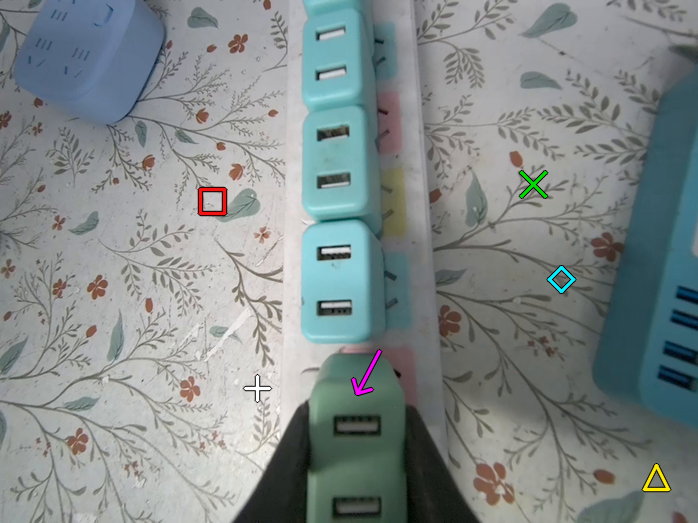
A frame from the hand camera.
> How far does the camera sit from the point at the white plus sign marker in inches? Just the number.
7.1
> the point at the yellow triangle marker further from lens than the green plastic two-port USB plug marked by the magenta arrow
Yes
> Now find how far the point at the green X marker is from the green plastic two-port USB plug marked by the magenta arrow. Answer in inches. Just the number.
5.9
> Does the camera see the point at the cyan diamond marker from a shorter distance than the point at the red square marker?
Yes
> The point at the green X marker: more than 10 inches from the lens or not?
No
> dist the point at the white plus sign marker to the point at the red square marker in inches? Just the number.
4.8
